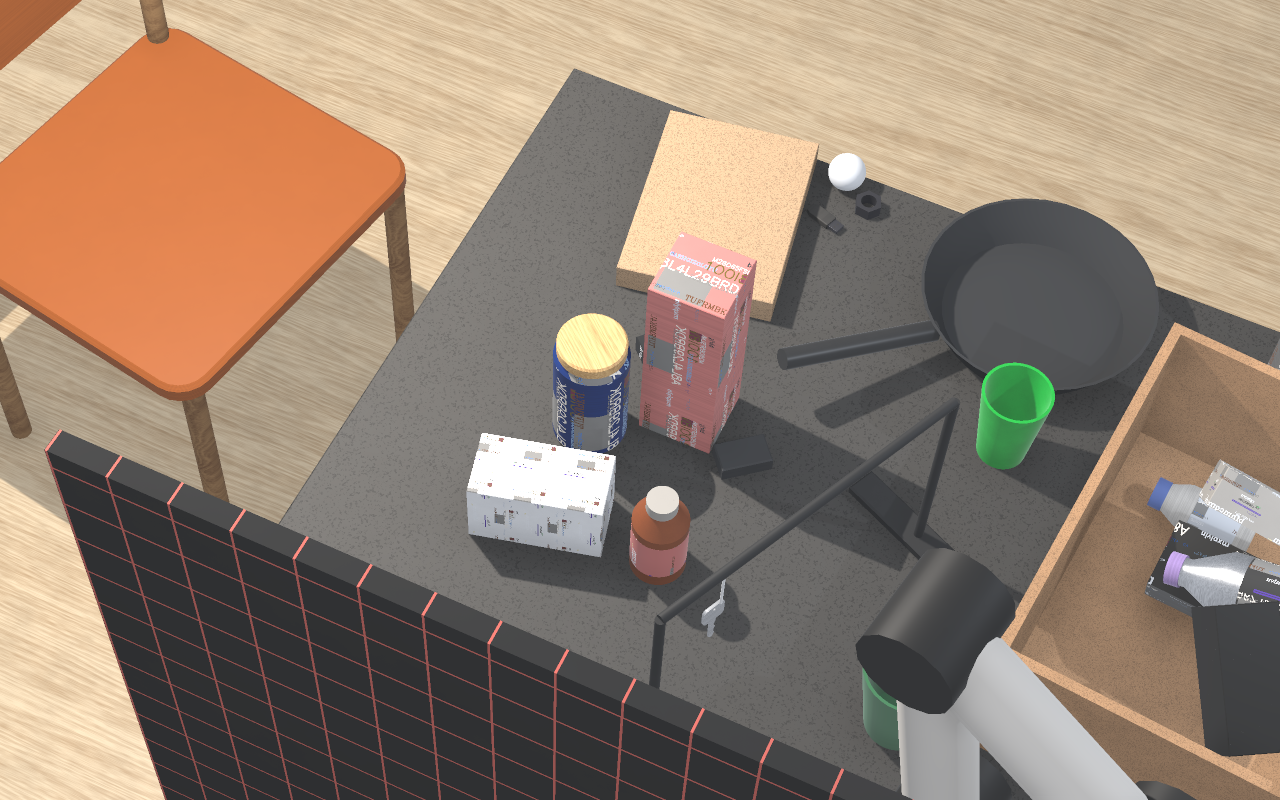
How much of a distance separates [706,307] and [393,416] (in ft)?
1.22

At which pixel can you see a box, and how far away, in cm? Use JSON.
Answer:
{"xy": [541, 494], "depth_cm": 205.8}

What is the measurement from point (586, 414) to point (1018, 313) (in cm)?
48.2

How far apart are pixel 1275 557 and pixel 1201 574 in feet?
0.68

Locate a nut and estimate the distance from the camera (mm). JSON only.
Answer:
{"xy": [869, 199], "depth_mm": 2359}

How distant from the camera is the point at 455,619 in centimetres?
156.3

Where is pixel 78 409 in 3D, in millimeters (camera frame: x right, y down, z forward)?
(-780, 13, 3107)

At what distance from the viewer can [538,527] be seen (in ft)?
6.85

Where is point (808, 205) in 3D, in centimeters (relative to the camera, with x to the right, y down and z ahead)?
(17.8, -20.5, 235.9)

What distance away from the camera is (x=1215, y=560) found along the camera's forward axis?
196.3 centimetres

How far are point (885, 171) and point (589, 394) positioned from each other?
142.2 centimetres

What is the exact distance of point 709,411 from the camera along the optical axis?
2123mm

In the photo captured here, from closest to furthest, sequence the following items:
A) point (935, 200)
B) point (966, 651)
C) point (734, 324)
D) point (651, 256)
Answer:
point (966, 651) < point (734, 324) < point (651, 256) < point (935, 200)

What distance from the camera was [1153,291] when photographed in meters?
2.26

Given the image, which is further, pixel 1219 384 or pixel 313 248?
pixel 313 248

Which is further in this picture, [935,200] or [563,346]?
[935,200]

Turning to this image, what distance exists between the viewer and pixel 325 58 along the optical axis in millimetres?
3483

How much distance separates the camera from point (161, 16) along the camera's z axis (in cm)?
284.1

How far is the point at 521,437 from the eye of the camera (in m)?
2.19
